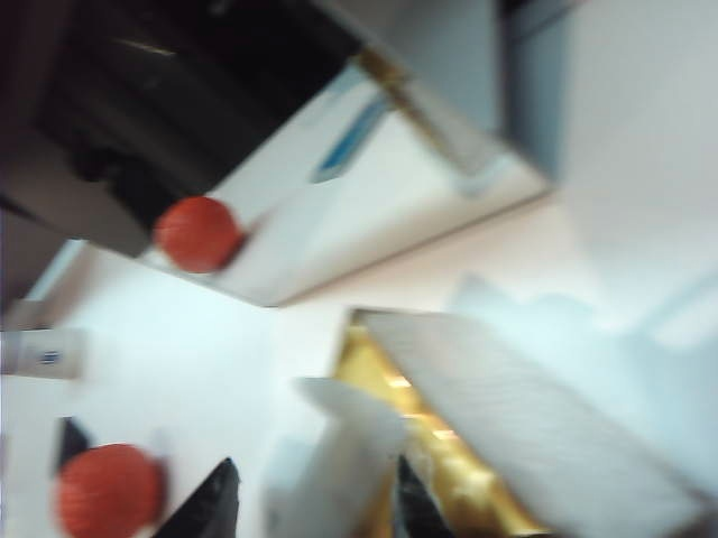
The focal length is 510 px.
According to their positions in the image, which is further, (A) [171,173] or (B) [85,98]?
(A) [171,173]

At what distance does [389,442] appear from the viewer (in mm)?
128

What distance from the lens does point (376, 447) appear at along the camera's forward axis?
129mm

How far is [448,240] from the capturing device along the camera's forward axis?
21.5 centimetres

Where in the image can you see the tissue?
[338,450]

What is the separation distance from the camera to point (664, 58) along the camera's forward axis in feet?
0.512

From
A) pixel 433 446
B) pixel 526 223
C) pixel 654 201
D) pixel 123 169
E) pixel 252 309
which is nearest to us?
pixel 433 446

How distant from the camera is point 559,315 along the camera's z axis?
0.557ft

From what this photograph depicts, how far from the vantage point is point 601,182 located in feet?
0.544

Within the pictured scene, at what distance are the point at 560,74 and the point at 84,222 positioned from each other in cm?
21.8

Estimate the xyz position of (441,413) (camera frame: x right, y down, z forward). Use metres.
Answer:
(0.018, 0.035, 0.121)

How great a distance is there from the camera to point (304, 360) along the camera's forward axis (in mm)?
283

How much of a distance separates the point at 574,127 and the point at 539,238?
0.130ft

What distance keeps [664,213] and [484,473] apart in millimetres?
96

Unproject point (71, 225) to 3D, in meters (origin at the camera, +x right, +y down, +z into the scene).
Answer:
(-0.143, -0.020, 0.250)

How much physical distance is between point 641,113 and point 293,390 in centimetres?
21.4

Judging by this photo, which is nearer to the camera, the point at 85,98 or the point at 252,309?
the point at 85,98

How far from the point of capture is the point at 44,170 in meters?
0.211
